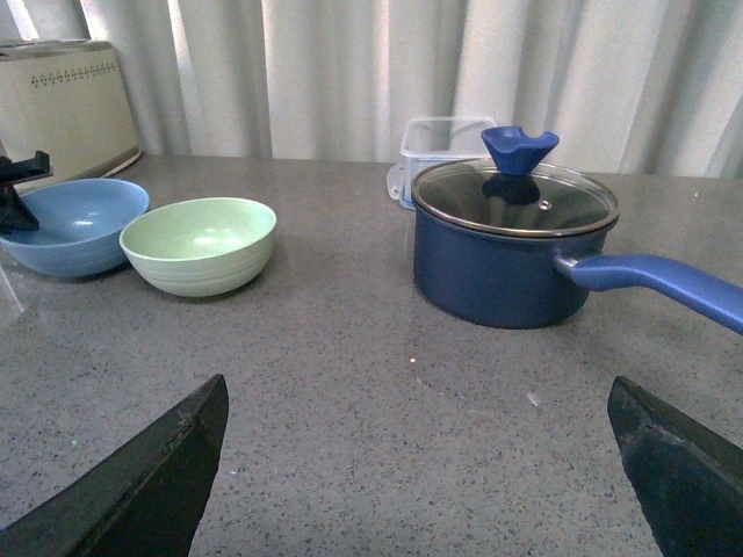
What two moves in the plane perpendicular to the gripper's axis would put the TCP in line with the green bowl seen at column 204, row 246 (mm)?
181 mm to the left, 134 mm down
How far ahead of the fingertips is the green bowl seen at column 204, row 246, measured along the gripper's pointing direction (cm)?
35.3 cm
